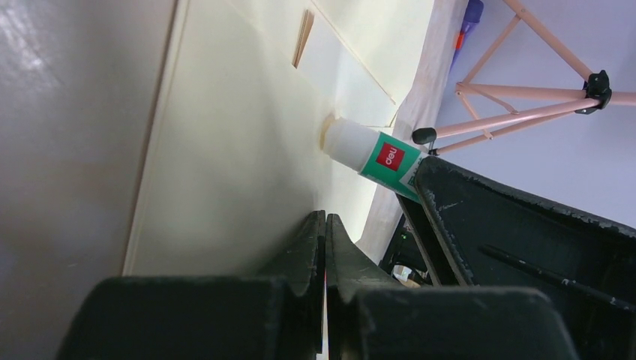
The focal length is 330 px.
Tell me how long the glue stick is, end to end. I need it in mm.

40

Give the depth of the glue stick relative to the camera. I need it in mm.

125

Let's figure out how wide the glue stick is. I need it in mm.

18

